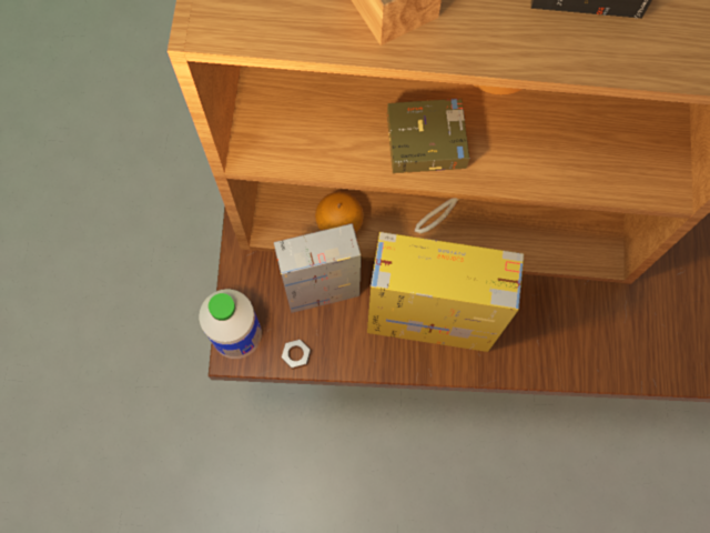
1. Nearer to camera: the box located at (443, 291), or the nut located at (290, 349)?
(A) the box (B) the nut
A
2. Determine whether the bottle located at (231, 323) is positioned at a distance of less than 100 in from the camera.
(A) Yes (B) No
A
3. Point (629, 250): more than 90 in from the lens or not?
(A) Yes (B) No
B
